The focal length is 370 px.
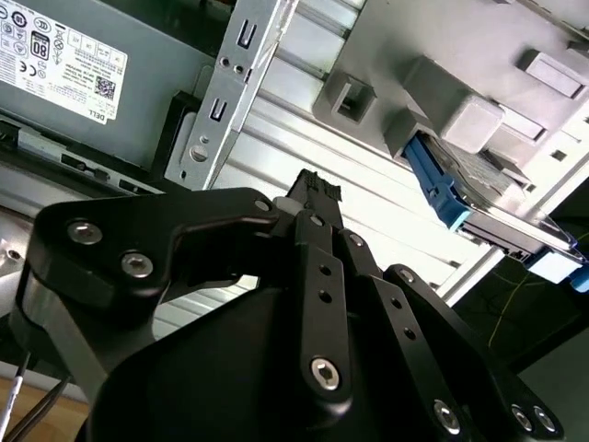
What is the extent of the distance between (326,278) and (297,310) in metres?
0.017

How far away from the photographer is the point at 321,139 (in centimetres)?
36.5

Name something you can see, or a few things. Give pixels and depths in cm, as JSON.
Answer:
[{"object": "disk", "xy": [488, 180], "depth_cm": 27.4}]

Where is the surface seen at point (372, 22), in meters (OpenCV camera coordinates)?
(0.066, -0.164, 0.301)

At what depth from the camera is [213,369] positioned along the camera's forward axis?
6.3cm

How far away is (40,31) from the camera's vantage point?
7.01 inches

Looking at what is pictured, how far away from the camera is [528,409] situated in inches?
3.21

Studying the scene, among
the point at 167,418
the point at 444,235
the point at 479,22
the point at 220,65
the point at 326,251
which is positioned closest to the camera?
the point at 167,418

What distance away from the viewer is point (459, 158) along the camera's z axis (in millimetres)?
286

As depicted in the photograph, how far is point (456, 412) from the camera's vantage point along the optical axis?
6.8 centimetres

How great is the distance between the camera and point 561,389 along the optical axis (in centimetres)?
153.6

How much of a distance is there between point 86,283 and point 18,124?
0.610 ft

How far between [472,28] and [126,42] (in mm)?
269

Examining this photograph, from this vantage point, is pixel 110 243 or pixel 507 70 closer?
pixel 110 243

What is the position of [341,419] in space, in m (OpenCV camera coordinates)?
(0.009, 0.035, 0.064)

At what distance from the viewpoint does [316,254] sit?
0.098 m

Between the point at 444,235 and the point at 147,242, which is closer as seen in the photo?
the point at 147,242

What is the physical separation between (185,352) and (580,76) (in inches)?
15.09
